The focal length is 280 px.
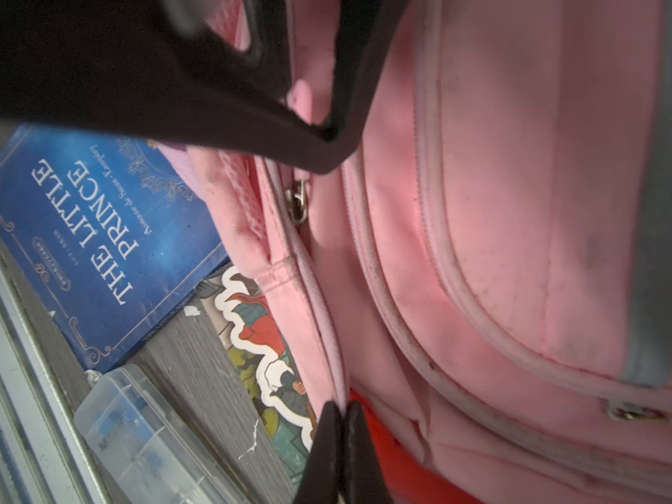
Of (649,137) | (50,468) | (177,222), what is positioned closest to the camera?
(649,137)

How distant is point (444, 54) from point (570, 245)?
0.207 ft

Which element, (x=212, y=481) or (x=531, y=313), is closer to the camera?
(x=531, y=313)

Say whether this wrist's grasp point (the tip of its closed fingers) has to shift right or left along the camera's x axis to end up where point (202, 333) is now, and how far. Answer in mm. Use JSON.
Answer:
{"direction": "left", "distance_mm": 89}

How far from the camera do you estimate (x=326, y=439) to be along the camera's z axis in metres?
0.078

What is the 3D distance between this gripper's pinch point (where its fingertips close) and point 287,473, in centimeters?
9.6

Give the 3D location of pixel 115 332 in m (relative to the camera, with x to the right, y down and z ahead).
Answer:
(-0.134, 0.046, 0.179)

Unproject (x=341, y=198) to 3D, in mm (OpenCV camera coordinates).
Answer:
(2, -18, 103)

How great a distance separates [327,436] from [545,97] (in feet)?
0.352

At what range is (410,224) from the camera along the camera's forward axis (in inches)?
3.63

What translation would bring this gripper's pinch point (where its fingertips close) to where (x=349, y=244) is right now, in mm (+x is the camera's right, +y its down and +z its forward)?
(-4, -54, 9)

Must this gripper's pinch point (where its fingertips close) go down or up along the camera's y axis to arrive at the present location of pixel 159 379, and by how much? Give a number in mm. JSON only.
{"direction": "down", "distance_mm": 23}

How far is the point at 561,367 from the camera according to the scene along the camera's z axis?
82 millimetres

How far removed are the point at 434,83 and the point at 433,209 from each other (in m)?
0.035

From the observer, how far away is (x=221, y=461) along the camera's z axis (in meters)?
0.168

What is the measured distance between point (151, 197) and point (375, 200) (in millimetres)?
143

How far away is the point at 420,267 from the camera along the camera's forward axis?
92 mm

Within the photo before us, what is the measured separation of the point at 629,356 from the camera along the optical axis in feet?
0.246

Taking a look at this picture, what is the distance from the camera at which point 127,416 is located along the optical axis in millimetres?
169

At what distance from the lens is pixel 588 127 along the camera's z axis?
73 mm

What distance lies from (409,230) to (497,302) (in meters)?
0.034

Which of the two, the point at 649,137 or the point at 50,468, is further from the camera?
the point at 50,468

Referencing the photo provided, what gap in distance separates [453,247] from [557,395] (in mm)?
54

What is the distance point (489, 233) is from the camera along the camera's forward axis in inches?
3.23

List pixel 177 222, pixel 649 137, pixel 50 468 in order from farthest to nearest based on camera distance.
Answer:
pixel 50 468, pixel 177 222, pixel 649 137

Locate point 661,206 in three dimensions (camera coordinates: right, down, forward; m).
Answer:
(0.083, -0.011, 0.068)
